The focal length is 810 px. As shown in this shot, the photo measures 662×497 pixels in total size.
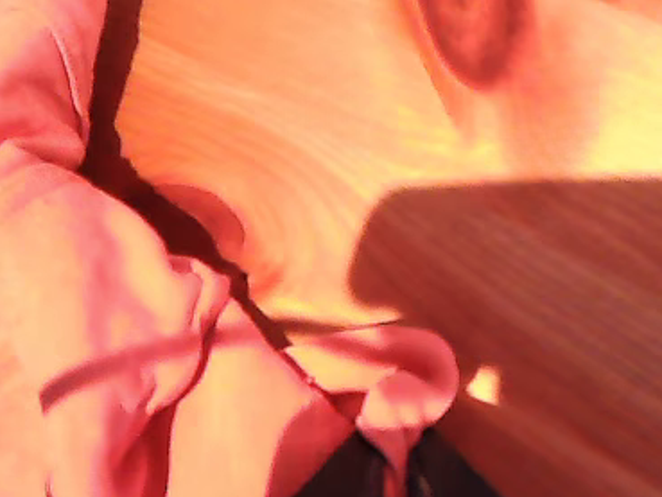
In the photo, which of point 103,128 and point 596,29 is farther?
point 103,128

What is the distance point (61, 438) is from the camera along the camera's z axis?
0.495ft

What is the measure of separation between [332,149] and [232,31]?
4.1 cm

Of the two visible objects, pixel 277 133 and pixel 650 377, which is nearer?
pixel 650 377

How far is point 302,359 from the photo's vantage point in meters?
0.152

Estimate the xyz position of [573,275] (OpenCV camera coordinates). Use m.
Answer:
(0.047, 0.005, 0.157)

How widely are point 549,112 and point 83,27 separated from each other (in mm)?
104

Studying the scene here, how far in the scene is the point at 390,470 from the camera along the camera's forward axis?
0.376 ft

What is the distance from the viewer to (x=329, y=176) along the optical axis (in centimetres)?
18.0

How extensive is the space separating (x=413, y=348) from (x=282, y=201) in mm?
57

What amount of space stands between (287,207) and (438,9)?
2.13 inches

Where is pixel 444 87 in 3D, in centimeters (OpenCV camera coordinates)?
(2.4, -3.4, 17.4)

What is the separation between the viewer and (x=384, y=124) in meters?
0.177

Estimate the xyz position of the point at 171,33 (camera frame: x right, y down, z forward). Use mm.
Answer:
(-39, -52, 203)

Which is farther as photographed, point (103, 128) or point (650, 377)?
point (103, 128)

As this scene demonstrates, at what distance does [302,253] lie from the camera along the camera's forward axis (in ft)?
0.590

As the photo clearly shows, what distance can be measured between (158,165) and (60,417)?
0.069 meters

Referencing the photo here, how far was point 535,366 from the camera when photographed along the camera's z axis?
156 mm

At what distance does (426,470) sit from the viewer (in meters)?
0.107

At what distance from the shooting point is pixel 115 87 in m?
0.207

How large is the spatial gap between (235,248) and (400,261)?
0.039 meters
